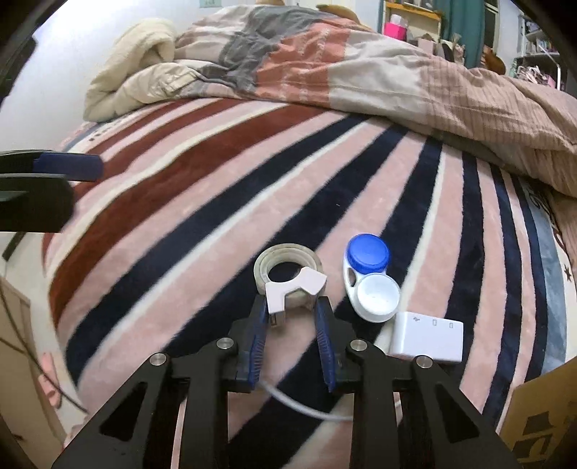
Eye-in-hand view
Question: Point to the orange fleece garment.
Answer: orange fleece garment not visible

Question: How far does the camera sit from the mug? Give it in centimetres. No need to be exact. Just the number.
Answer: no mug visible

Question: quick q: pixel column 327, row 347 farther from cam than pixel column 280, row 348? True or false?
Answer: false

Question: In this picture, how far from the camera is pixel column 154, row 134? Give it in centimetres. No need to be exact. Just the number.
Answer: 29

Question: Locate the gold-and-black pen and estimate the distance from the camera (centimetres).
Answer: not in frame

